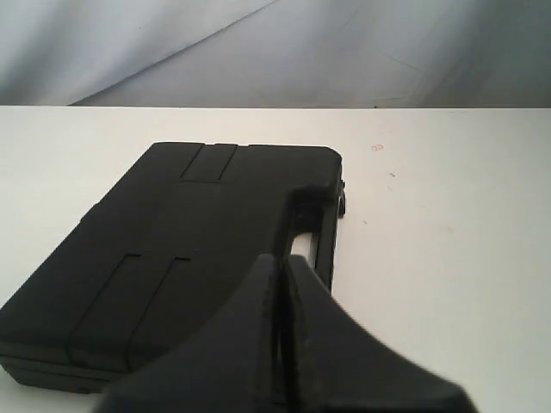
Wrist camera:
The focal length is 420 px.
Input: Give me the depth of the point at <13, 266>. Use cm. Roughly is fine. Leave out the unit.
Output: 40
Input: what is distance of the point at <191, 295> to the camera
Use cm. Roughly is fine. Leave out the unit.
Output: 28
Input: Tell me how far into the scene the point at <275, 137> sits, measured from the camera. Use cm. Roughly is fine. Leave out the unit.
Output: 61
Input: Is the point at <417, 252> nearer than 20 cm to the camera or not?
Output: nope
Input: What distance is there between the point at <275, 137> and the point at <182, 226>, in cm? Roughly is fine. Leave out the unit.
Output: 30
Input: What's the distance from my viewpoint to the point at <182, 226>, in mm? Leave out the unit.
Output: 341
